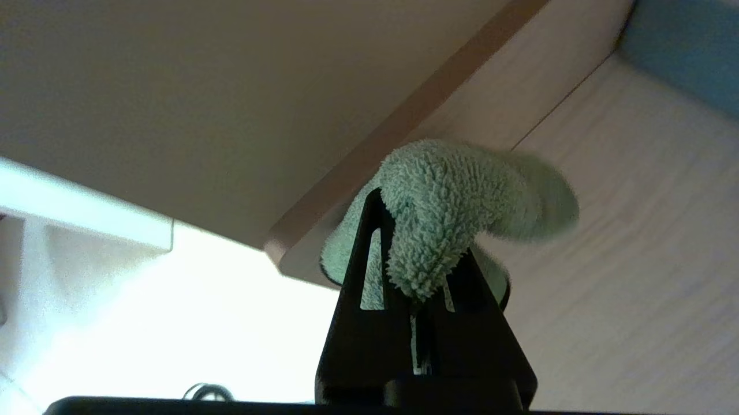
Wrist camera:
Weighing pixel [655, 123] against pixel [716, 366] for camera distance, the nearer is pixel [716, 366].
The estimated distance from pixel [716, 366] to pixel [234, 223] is 13 in.
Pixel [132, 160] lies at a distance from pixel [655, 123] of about 14 in.
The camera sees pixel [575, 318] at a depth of 11 in.
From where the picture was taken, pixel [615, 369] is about 10 in away.
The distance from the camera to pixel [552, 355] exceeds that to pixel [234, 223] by 4 in.
